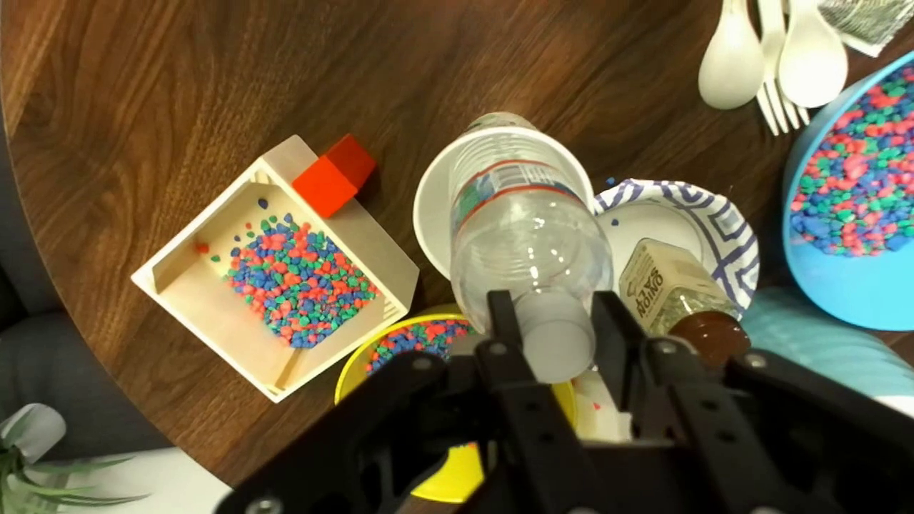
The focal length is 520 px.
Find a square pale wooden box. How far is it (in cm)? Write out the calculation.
Pixel: (179, 277)
Opposite edges: (210, 348), (362, 208)
Size in the image = sqrt((362 - 210)**2 + (348 - 208)**2) = 207 px
Real size ~ 14.4 cm
Distance = focal length * real size / size in the image = 520 * 14.4 / 207 = 36.2 cm
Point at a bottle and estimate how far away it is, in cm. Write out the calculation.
Pixel: (528, 240)
Opposite edges: (451, 248), (609, 248)
Size in the image = 609 - 451 = 158 px
Real size ~ 6.2 cm
Distance = focal length * real size / size in the image = 520 * 6.2 / 158 = 20.4 cm
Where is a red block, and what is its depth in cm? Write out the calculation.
Pixel: (328, 184)
Opposite edges: (319, 157), (353, 195)
Size in the image = sqrt((353 - 319)**2 + (195 - 157)**2) = 51 px
Real size ~ 2.9 cm
Distance = focal length * real size / size in the image = 520 * 2.9 / 51 = 29.6 cm
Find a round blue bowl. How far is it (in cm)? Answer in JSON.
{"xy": [858, 286], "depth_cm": 35.6}
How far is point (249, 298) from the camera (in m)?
0.410
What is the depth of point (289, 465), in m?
0.087
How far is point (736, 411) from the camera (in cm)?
9.5
